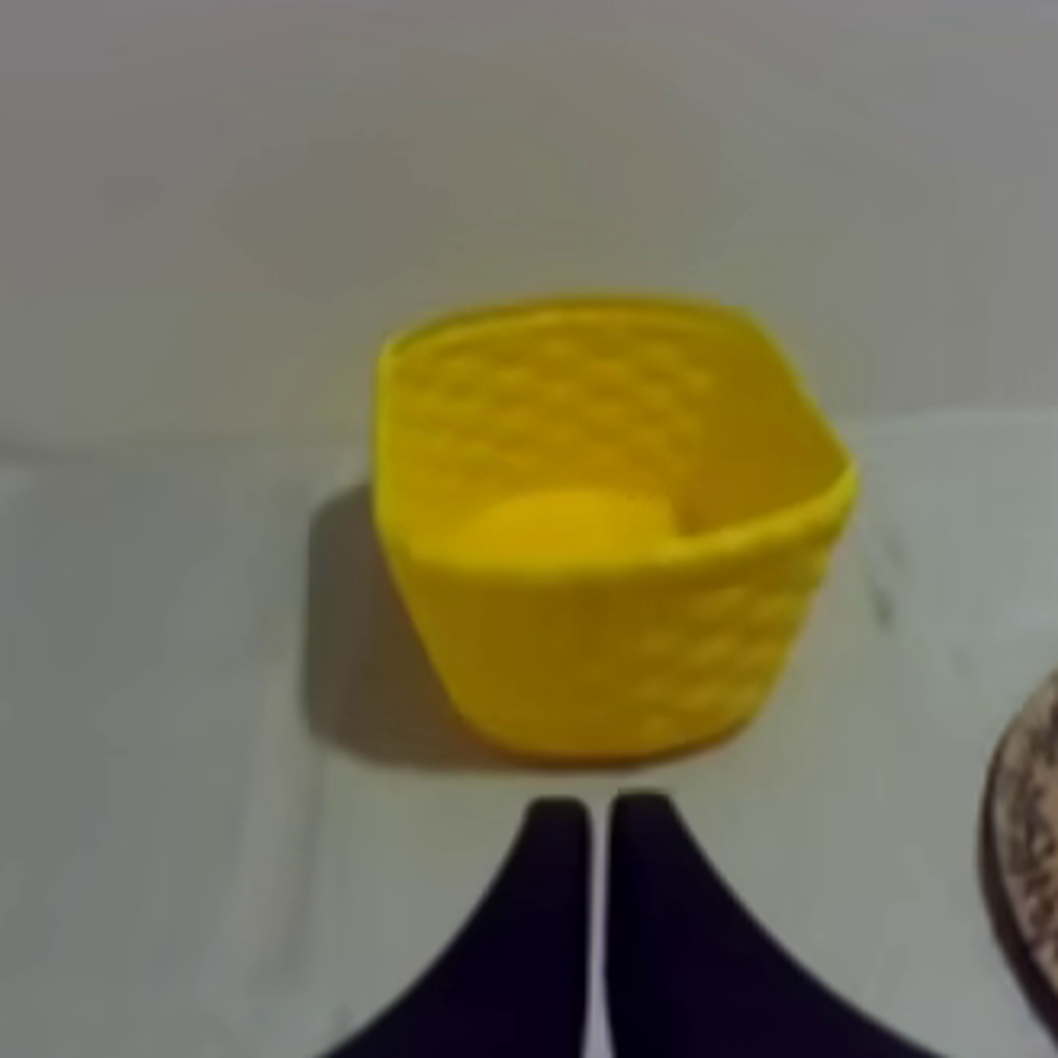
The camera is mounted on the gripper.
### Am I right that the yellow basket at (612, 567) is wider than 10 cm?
Yes

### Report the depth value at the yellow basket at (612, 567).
About 44.6 cm

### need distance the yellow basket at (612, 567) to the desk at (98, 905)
About 24.3 cm

